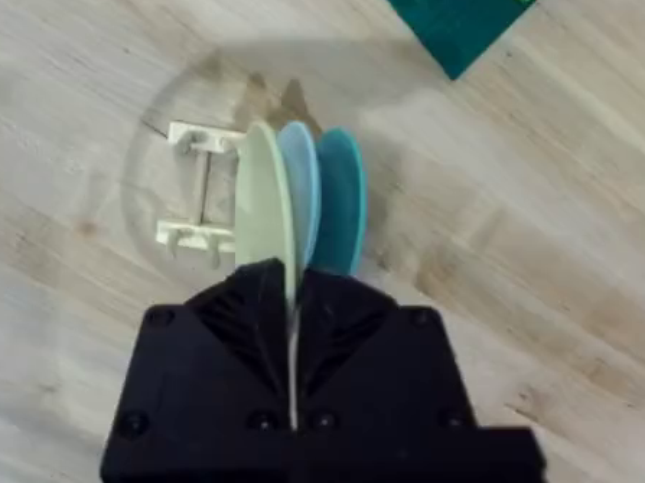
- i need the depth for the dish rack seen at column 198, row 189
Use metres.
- Around 0.363 m.
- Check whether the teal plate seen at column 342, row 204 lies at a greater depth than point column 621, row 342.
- no
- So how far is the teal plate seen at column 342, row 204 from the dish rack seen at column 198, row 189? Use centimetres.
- I get 12.3 cm.
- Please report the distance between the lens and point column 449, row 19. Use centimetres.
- The camera is 36.5 cm from point column 449, row 19.
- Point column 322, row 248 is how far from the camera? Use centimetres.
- It's about 30.6 cm away.
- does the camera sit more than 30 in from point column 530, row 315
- no
